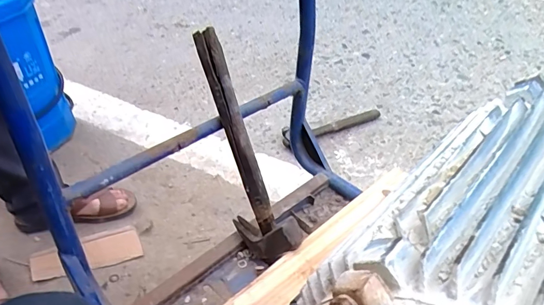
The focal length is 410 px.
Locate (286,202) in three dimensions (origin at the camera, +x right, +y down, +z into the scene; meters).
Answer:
(0.026, 0.091, 0.758)

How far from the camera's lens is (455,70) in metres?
1.48

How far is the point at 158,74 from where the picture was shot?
1.87 m

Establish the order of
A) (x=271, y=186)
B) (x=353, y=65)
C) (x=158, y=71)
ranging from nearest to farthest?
(x=271, y=186)
(x=353, y=65)
(x=158, y=71)

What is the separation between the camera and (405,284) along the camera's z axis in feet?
0.80

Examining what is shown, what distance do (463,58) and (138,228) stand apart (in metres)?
1.26

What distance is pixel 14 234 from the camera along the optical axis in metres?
0.95

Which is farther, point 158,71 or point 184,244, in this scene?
point 158,71

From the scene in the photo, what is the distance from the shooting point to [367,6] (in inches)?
73.64

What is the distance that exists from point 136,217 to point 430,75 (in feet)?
3.61

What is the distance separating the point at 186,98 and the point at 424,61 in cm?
93.7

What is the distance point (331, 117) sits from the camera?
1.39 meters

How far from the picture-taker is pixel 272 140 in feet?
4.43

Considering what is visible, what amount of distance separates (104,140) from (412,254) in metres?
1.24

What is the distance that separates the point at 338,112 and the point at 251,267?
33.59 inches

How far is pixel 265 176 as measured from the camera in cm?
122.3

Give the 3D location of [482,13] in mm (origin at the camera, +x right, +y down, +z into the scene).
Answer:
(846, -560, 1669)

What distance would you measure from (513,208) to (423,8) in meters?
1.71

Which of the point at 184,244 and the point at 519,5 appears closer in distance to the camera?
the point at 184,244

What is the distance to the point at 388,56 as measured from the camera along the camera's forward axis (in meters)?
1.60

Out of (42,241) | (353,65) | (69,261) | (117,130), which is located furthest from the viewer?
(353,65)

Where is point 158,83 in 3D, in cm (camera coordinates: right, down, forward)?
(-48.9, -29.9, 178.9)

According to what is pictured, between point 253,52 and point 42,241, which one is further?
point 253,52
